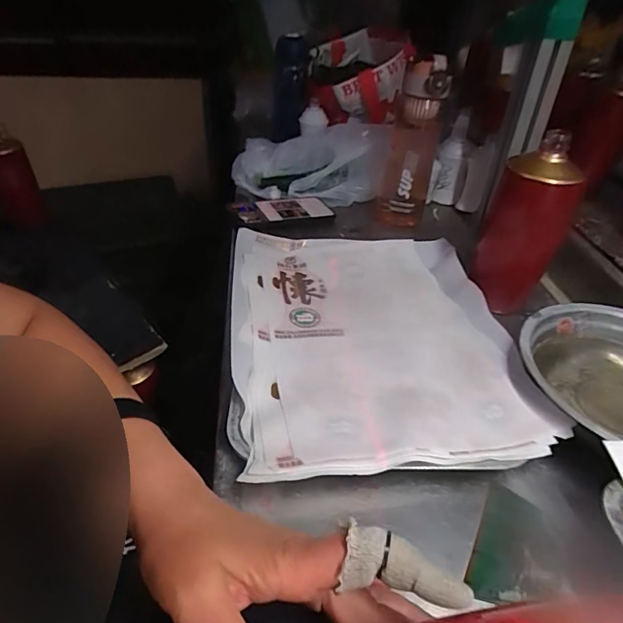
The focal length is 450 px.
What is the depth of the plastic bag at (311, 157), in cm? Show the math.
Edge pixels: (235, 159), (382, 176)
Actual span: about 24.1 cm
Span in pixels = sqrt((382 - 235)^2 + (176 - 159)^2) = 148 px
Distance = focal length * actual span / span in pixels = 450 * 24.1 / 148 = 73.3 cm
